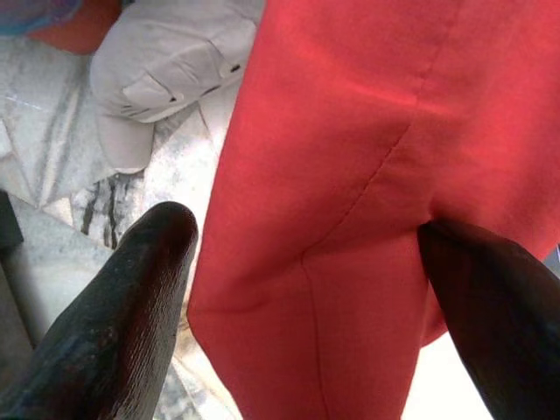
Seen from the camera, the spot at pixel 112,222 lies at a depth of 0.731 m.
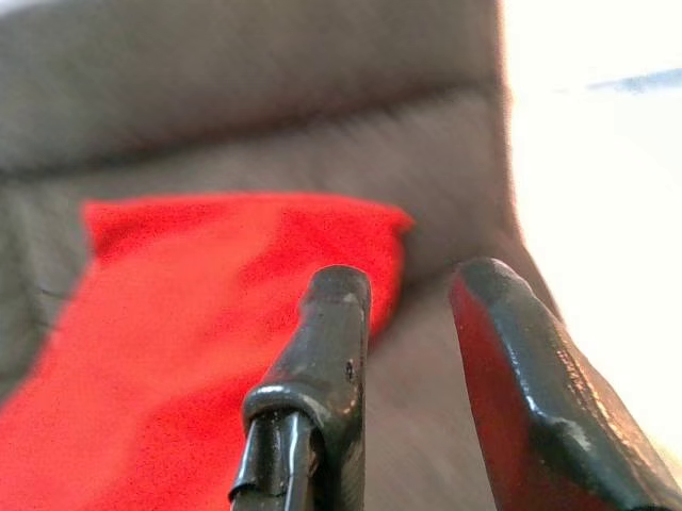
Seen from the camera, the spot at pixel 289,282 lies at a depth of 0.428 m.
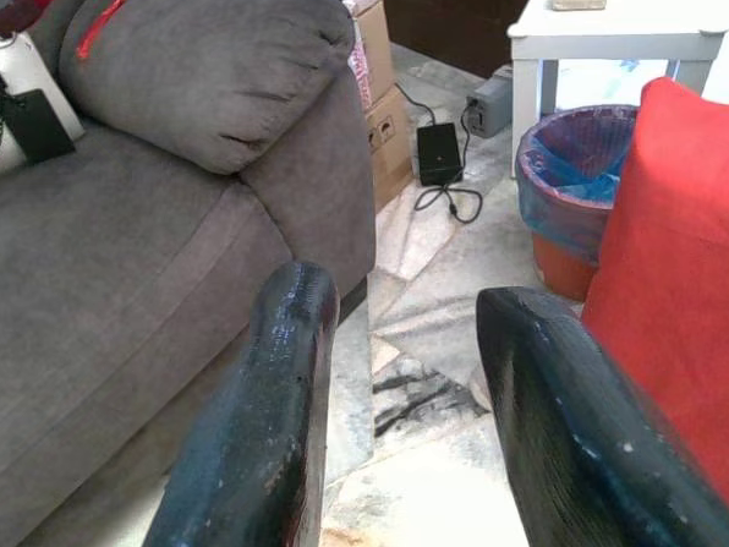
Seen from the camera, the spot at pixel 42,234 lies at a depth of 0.588 m.
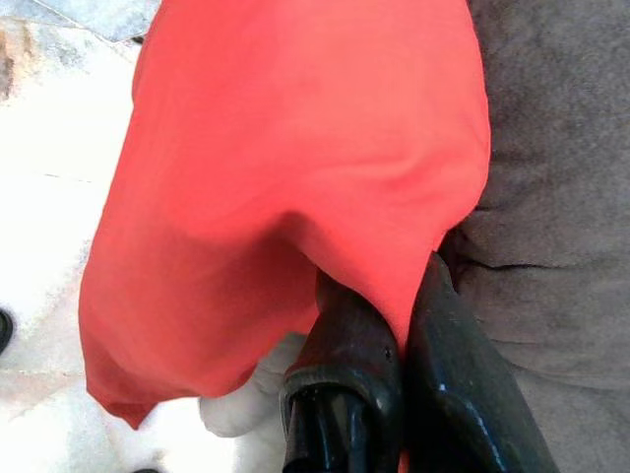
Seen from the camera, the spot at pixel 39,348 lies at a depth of 0.513 m.
